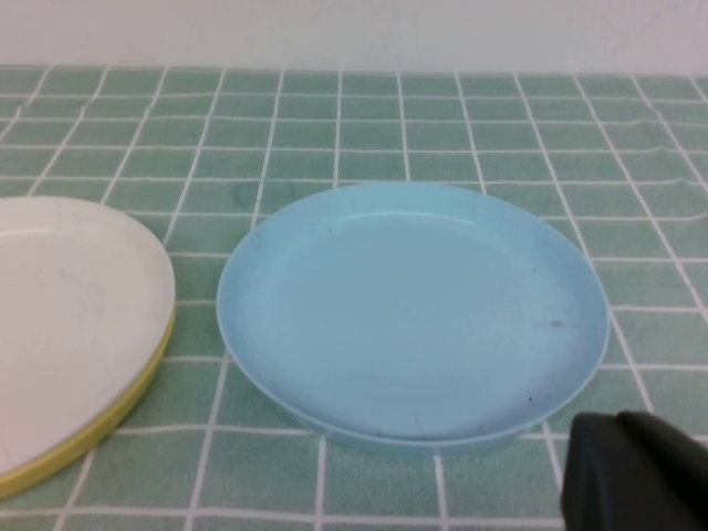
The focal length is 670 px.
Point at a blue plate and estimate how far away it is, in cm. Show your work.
Pixel: (412, 310)
Opposite edges: (216, 293), (608, 335)
Span in the image = √((608 - 216)² + (335 - 293)²) = 394 px
Real span ≈ 18.7 cm
Distance from the camera = focal length × real span / span in the image = 670 × 18.7 / 394 = 31.8 cm
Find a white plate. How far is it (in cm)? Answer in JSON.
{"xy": [66, 322], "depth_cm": 33.3}
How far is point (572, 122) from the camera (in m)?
0.484
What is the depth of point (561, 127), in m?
0.477
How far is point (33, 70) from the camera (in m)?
0.531
